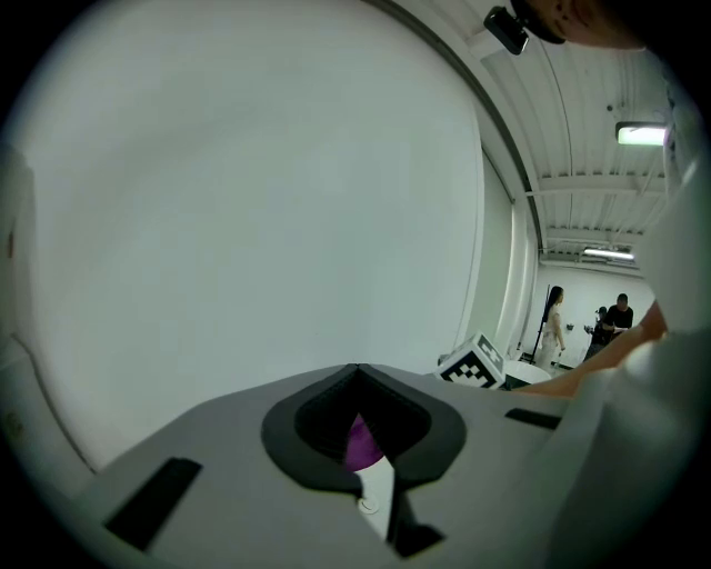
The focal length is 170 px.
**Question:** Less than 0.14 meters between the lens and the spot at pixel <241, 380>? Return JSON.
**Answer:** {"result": false}

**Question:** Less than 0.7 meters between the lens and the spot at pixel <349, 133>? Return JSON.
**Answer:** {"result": true}

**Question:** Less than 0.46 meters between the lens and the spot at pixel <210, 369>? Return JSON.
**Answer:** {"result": true}

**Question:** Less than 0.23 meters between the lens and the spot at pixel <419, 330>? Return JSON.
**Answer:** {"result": false}

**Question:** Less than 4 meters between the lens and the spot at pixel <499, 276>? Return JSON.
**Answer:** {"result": true}

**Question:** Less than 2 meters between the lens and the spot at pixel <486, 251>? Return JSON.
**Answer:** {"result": true}

